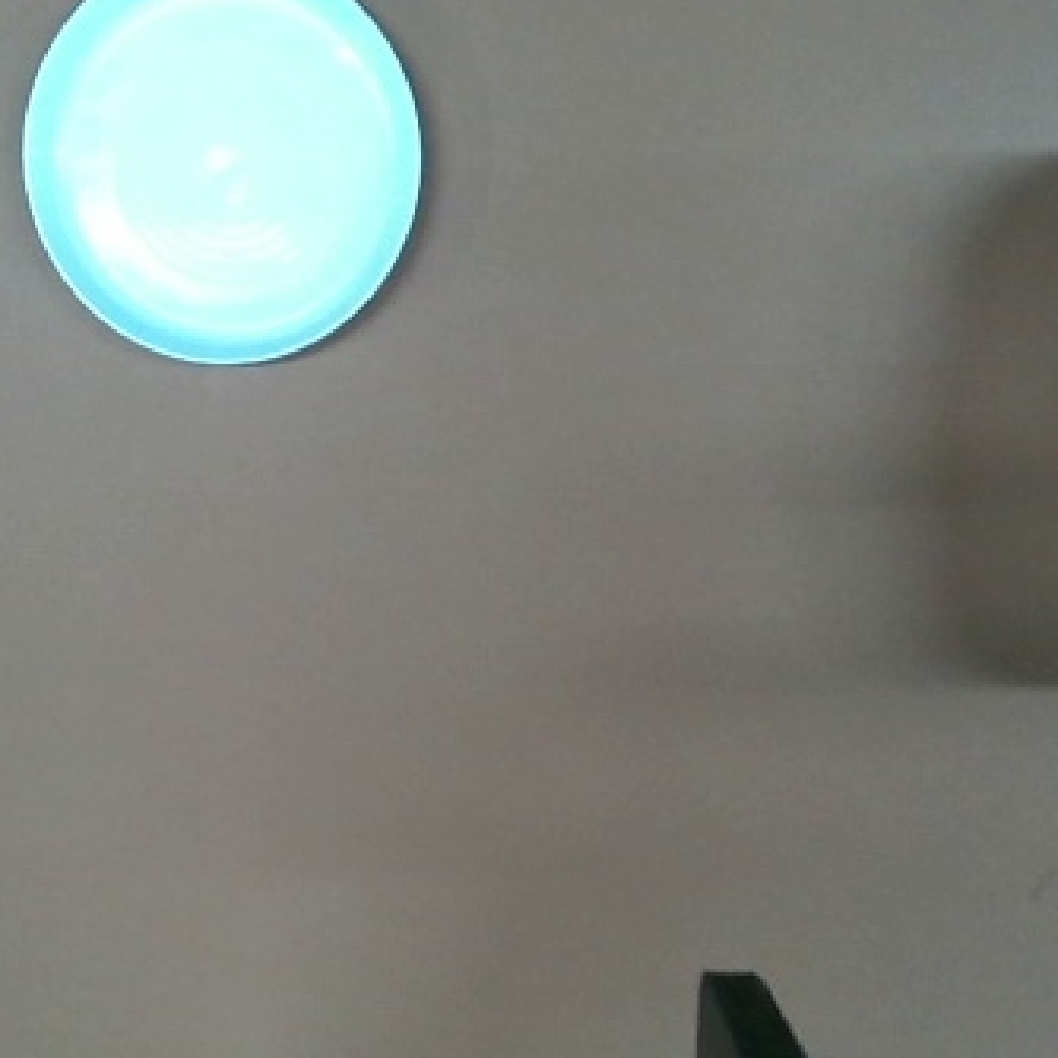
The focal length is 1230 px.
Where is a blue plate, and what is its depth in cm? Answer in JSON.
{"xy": [223, 156], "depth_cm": 57.7}
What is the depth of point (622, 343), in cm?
59.1
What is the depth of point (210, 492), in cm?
61.3
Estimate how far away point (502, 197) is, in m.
0.581
